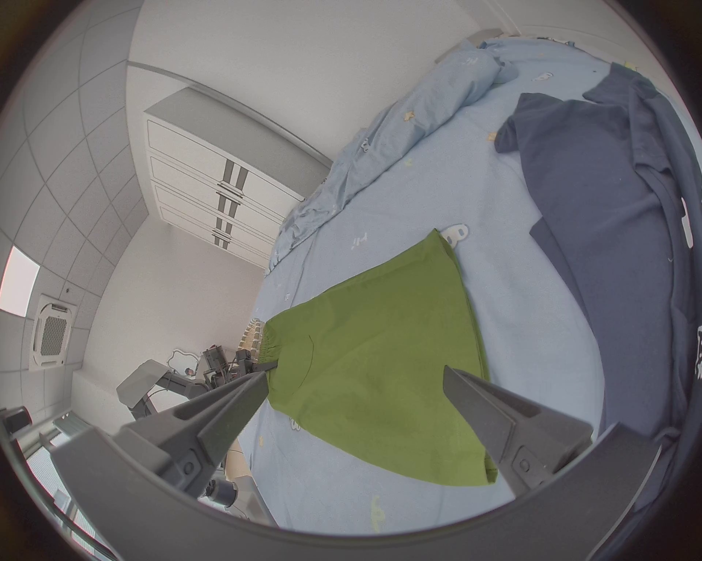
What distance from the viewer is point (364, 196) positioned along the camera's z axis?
1.704 feet

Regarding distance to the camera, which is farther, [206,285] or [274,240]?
[206,285]

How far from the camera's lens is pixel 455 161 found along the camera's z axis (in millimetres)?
271

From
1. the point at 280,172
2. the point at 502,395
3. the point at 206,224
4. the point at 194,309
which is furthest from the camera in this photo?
the point at 194,309

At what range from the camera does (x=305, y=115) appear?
1164 mm

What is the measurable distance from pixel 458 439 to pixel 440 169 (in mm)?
390

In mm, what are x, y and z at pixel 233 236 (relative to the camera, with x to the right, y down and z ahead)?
(-1342, -515, 1940)

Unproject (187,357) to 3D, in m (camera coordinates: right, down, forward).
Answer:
(-2.678, 1.253, 2.397)

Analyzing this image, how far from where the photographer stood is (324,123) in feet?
3.997

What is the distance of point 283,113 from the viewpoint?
3.783 feet

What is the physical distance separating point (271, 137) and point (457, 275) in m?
1.764

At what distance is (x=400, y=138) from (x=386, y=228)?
280 mm

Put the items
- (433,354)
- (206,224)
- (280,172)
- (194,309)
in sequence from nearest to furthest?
(433,354) → (280,172) → (206,224) → (194,309)

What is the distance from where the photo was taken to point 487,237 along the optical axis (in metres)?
0.186

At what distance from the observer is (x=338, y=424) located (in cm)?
20.7

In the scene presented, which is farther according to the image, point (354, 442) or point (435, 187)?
point (435, 187)

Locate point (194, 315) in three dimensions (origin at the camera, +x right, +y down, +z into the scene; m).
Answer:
(-2.331, 0.504, 2.328)

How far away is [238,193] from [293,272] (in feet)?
3.680

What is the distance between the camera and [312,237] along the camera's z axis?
768mm

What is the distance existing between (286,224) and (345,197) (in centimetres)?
53.6

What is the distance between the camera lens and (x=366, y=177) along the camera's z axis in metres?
0.520

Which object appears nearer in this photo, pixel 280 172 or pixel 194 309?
pixel 280 172

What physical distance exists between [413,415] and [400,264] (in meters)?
0.194
